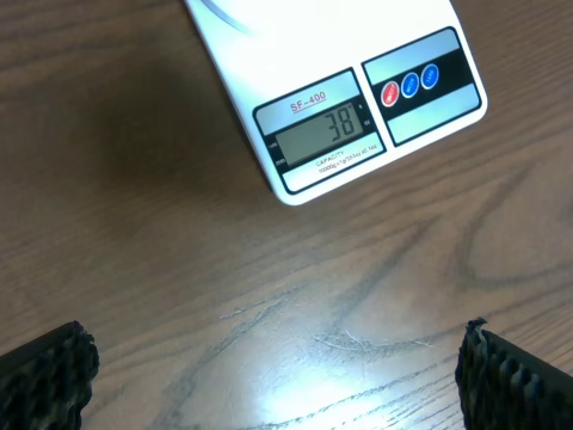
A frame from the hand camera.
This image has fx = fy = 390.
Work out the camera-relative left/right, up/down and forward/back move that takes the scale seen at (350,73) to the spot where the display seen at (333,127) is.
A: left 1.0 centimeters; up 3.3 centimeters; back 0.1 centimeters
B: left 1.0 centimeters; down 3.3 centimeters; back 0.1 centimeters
B

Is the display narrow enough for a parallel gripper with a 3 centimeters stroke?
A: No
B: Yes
B

